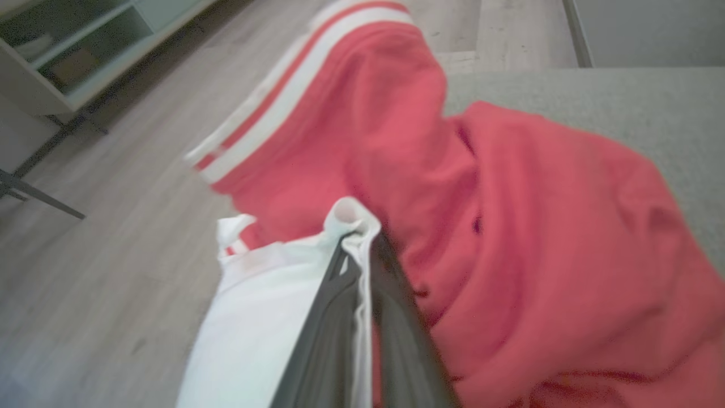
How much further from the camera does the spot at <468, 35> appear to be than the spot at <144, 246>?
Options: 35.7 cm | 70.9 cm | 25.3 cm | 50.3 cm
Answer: 25.3 cm
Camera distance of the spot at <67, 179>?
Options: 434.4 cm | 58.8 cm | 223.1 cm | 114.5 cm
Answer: 114.5 cm
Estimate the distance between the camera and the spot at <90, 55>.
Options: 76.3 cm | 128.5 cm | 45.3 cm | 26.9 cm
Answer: 128.5 cm
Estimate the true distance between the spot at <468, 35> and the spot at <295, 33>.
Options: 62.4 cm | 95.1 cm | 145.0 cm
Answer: 95.1 cm
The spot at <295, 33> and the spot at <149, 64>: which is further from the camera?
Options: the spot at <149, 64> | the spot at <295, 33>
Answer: the spot at <149, 64>
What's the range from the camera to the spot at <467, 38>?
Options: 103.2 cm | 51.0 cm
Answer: 103.2 cm
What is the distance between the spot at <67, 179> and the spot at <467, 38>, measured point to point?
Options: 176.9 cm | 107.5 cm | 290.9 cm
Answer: 176.9 cm
